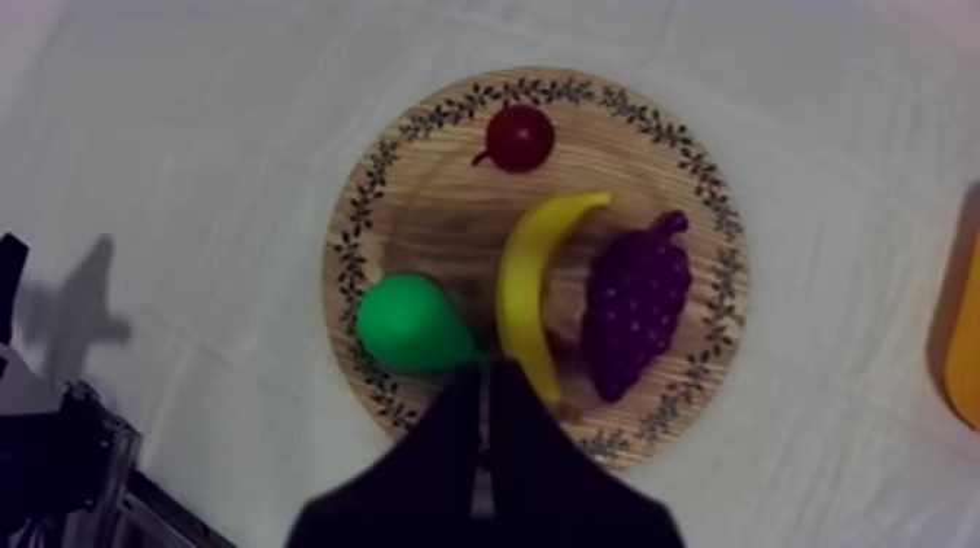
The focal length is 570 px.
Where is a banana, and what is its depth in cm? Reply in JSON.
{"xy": [533, 292], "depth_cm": 36.4}
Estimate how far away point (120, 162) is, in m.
0.44
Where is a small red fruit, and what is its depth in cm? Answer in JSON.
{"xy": [518, 137], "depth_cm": 37.2}
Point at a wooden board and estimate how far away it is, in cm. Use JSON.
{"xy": [423, 219], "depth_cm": 40.8}
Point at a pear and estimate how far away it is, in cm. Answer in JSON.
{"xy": [409, 324], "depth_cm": 34.7}
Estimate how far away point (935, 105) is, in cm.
39.1
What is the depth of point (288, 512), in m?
0.39
